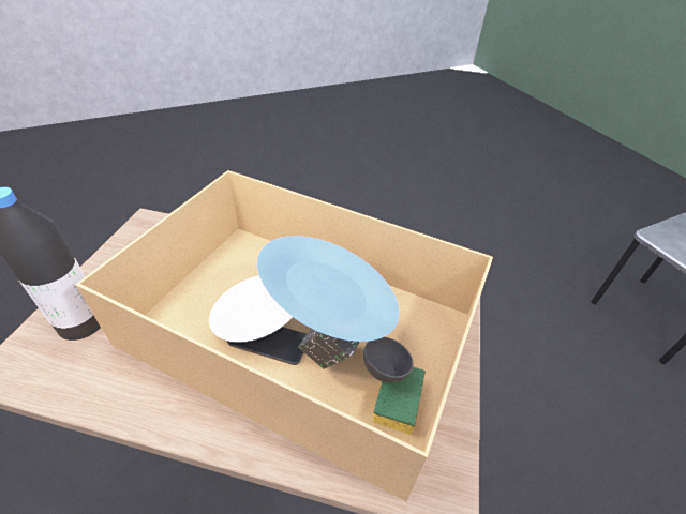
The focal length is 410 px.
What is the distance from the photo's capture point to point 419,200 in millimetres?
2712

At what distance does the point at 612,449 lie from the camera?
1578 millimetres

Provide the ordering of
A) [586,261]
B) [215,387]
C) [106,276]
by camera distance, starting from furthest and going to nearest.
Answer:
[586,261] > [106,276] > [215,387]

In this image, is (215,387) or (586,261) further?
(586,261)

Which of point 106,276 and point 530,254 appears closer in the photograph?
point 106,276

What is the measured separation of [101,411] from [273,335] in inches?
12.33

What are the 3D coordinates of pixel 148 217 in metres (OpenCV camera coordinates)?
(-0.505, -0.102, 1.074)

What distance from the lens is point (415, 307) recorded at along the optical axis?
88.6 centimetres

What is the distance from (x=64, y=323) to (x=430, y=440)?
0.676 m

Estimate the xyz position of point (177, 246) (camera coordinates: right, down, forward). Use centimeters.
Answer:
(-34.6, -2.1, 86.5)

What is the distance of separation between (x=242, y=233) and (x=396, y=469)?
67.3cm

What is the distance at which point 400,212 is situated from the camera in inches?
102.77

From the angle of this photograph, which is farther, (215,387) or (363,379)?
(363,379)

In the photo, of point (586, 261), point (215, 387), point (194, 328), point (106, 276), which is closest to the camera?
point (215, 387)

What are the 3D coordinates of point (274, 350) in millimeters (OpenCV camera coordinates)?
(-129, 178, 785)

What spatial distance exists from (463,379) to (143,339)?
1.875 ft

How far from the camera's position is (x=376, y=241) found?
0.865 m

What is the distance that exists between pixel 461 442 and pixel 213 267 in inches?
24.71

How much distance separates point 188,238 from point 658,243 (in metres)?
1.891

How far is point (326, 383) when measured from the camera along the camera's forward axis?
74.8 cm

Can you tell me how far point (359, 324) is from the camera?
666mm

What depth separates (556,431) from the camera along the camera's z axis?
1.621m

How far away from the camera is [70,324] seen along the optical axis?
2.515 ft
